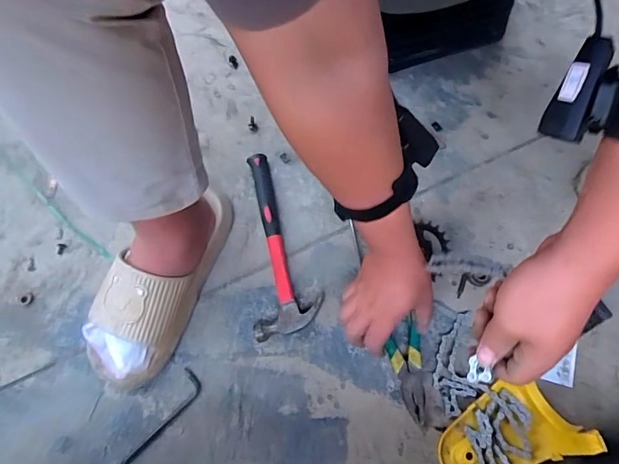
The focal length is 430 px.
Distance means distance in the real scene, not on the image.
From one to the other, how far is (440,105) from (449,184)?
0.139 metres

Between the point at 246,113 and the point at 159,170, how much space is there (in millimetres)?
342

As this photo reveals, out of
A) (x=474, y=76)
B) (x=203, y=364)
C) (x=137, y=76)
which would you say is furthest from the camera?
(x=474, y=76)

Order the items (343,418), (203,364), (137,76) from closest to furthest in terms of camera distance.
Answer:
1. (137,76)
2. (343,418)
3. (203,364)

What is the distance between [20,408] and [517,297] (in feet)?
2.068

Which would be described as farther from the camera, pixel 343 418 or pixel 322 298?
pixel 322 298

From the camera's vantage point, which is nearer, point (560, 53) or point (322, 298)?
point (322, 298)

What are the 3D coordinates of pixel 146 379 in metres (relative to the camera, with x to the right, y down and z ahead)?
(-0.203, 0.188, 0.590)

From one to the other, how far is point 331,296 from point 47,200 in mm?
456

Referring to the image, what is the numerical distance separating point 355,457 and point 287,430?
9.1cm

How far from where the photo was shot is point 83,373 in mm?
617

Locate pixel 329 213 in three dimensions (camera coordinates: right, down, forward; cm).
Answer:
(3.4, -2.9, 65.9)

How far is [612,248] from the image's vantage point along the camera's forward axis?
0.249 m

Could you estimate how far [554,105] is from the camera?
0.285 m

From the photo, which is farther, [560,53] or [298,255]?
[560,53]

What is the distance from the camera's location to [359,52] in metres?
0.295

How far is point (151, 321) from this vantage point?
1.903ft

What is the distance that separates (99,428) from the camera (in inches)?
23.34

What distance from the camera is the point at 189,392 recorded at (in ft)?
1.924

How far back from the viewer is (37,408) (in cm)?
60.9

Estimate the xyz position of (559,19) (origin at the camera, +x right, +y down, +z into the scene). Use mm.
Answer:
(462, -393, 734)

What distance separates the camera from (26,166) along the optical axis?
751 mm

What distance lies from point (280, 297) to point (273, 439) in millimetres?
177
